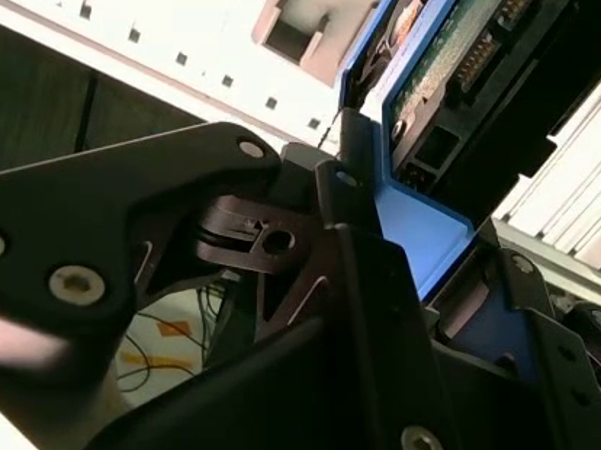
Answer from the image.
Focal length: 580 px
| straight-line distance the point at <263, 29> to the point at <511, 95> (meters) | 0.33 |
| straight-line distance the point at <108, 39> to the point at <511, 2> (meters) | 0.42 |
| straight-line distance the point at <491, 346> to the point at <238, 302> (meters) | 1.18 |
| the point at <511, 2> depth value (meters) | 0.11 |
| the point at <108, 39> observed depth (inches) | 19 |
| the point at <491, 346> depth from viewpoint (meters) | 0.11 |
